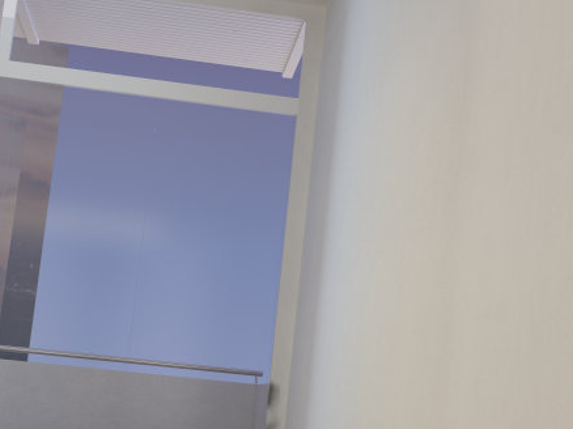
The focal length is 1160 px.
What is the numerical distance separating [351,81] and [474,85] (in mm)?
3025

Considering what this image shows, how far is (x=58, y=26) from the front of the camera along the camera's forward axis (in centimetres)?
956

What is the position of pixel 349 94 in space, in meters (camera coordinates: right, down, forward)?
(0.37, -0.70, 6.80)

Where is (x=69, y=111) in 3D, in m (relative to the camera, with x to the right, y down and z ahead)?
(-1.55, -0.73, 8.38)

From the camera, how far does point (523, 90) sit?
3234mm

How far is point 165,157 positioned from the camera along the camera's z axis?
841 cm

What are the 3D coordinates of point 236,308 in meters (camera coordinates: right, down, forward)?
(-0.36, 0.67, 8.30)

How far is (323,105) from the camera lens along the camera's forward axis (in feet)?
26.5

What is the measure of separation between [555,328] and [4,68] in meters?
6.34

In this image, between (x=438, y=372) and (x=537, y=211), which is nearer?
(x=537, y=211)

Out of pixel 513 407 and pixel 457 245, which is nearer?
pixel 513 407

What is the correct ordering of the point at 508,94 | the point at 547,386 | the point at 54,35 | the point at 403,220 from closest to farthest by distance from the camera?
1. the point at 547,386
2. the point at 508,94
3. the point at 403,220
4. the point at 54,35

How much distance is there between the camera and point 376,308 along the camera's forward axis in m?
5.13

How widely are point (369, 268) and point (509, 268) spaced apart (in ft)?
7.43

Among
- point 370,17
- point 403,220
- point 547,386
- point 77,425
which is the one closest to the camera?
point 547,386

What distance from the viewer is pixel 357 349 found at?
5479 millimetres

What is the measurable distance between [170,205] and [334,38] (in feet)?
5.51

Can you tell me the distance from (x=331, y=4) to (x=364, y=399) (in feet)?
12.9

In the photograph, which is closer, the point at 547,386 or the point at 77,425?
the point at 547,386

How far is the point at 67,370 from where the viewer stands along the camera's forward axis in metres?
8.11

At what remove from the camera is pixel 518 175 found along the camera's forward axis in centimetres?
319

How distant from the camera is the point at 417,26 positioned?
493cm

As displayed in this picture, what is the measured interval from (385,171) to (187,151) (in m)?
3.35
